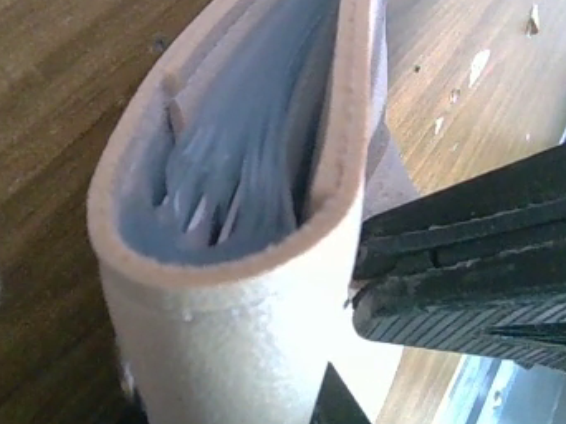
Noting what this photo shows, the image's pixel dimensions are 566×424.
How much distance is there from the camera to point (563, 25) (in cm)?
30.4

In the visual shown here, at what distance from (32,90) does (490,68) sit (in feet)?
0.581

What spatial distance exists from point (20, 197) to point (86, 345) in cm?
2.3

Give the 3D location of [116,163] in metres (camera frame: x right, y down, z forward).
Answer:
(-0.013, -0.004, 0.050)

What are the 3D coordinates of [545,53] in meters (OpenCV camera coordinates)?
(0.113, -0.068, 0.282)

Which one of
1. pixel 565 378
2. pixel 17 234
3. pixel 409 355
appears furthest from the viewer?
pixel 565 378

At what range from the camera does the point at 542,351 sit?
98 millimetres

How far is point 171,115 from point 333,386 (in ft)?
0.140

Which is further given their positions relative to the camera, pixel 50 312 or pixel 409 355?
pixel 409 355

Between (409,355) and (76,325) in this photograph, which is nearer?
(76,325)

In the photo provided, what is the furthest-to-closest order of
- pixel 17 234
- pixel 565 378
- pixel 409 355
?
pixel 565 378
pixel 409 355
pixel 17 234

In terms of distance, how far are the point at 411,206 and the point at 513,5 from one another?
15.9cm

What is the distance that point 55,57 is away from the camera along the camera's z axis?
0.064 meters

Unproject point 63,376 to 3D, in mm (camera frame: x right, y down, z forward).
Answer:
(-26, 20, 78)

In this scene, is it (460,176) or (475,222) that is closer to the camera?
(475,222)

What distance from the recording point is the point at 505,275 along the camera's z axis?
77mm

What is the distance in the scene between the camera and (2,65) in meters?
0.059

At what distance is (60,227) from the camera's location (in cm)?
7.1

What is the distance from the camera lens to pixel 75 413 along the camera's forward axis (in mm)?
81

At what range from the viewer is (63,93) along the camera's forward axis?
66mm

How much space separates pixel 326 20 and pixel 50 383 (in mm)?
53

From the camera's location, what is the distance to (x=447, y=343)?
93mm

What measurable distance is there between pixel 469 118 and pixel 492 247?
13.1cm
